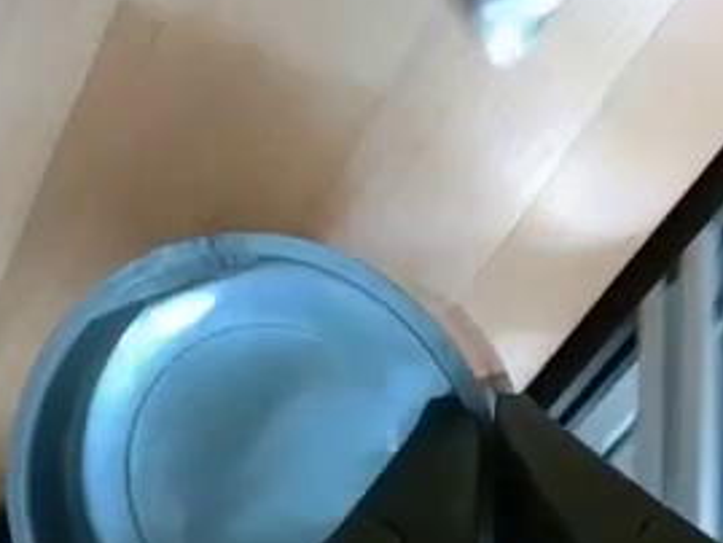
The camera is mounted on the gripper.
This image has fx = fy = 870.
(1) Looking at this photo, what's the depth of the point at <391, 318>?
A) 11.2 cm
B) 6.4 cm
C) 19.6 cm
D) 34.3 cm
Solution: A
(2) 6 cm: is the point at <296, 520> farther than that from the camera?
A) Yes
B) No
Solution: A
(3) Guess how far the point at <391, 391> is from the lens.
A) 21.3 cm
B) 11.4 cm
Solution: B
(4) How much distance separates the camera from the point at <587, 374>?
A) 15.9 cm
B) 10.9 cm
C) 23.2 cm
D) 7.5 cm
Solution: C
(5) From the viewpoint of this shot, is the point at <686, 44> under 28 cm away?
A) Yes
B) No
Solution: A
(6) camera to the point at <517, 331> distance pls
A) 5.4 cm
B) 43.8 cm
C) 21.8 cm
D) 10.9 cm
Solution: C
